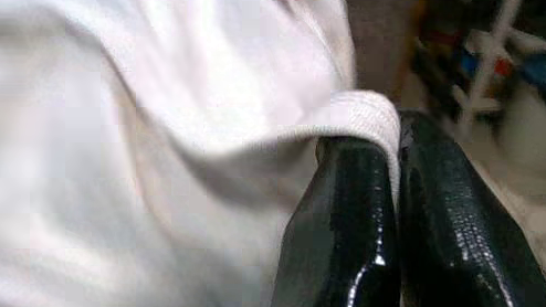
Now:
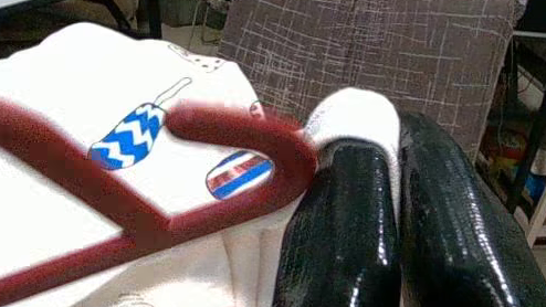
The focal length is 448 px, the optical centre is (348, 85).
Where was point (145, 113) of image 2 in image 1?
out of view
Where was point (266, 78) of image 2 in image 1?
out of view
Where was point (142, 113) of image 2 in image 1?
out of view
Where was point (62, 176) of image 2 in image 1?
on the gripper
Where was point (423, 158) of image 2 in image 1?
on the gripper
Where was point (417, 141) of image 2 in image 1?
on the gripper
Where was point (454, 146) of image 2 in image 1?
on the gripper
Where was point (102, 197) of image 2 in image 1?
on the gripper
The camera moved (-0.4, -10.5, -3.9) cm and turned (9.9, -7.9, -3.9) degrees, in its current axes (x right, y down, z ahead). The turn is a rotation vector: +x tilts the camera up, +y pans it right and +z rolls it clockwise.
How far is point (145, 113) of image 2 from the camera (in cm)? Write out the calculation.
Same point in image 1: out of view, so can't triangulate
Estimated depth ≈ 29.0 cm
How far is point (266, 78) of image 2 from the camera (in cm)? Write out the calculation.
Same point in image 1: out of view, so can't triangulate
Estimated depth ≈ 58.9 cm
